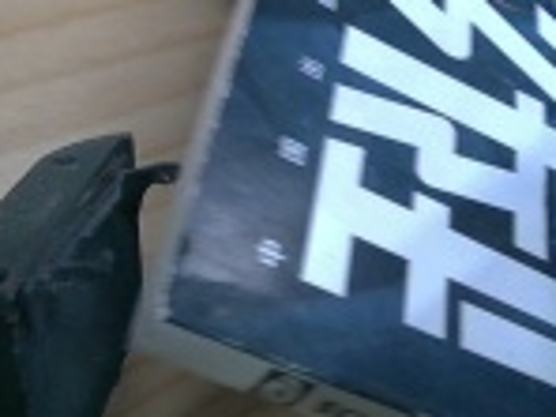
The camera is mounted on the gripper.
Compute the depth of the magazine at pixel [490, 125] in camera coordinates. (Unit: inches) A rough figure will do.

4 inches

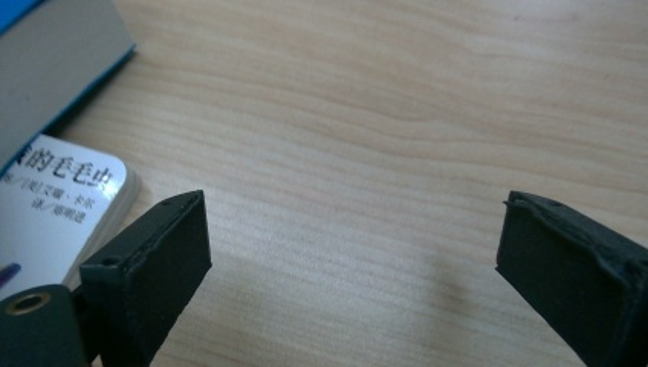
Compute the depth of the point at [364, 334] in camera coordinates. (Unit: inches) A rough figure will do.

4 inches

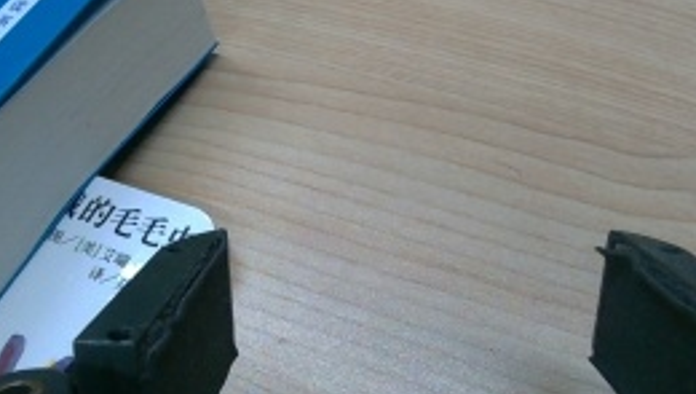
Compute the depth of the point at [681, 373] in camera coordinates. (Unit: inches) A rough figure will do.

3 inches

